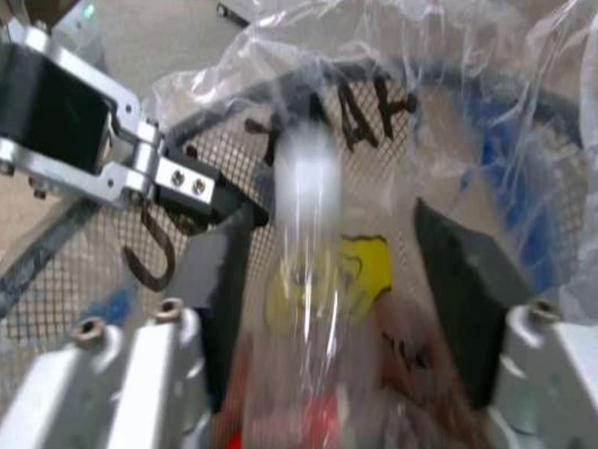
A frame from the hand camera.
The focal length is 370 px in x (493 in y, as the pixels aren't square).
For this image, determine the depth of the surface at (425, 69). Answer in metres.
The surface at (425, 69) sits about 0.182 m away.
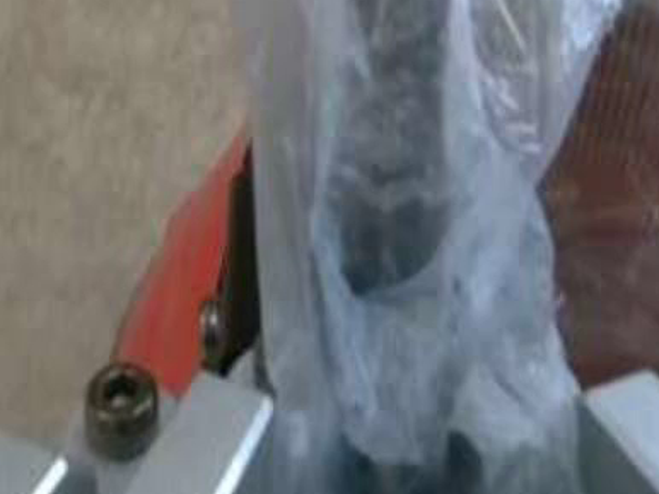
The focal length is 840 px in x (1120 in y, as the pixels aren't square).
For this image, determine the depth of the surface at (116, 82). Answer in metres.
The surface at (116, 82) sits about 0.491 m away.
